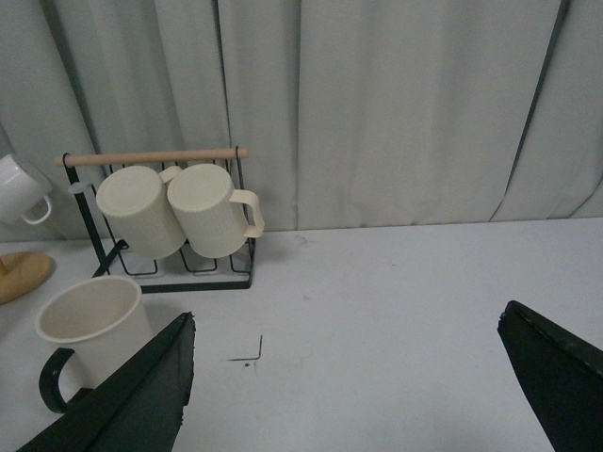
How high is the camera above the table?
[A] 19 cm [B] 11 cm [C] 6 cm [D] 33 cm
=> [D] 33 cm
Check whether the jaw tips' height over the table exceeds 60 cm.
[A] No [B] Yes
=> [A] No
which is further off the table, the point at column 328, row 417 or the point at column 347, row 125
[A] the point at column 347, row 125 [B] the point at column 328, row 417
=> [A] the point at column 347, row 125
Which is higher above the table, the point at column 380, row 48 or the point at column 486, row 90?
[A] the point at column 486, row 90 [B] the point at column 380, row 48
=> [B] the point at column 380, row 48
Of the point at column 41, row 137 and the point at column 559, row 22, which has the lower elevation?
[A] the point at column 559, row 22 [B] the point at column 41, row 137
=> [B] the point at column 41, row 137
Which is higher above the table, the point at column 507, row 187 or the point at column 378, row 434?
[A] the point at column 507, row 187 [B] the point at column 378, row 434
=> [A] the point at column 507, row 187
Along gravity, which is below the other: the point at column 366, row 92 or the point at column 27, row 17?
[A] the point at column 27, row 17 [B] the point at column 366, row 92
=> [B] the point at column 366, row 92
